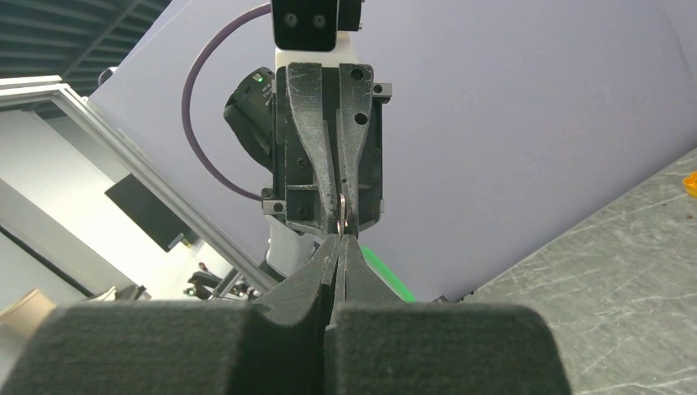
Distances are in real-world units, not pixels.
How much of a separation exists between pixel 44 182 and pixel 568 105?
11.903 ft

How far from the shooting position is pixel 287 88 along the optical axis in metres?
0.214

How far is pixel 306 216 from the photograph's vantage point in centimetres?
21.4

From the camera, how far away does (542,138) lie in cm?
78.6

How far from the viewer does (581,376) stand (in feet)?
1.888

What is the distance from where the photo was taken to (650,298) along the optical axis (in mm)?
599

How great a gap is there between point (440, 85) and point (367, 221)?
0.591m

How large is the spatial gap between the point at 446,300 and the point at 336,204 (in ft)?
2.740

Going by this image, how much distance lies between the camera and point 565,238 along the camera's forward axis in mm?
813

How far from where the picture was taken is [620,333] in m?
0.588

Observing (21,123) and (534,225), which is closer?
(534,225)

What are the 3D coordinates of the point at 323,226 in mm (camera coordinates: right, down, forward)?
(-16, 15, 176)

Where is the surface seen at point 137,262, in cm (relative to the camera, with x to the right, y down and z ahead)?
(-187.8, 57.1, 305.8)

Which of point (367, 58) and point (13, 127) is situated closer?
point (367, 58)

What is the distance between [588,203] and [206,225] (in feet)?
2.919

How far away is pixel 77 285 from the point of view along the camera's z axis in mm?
2829

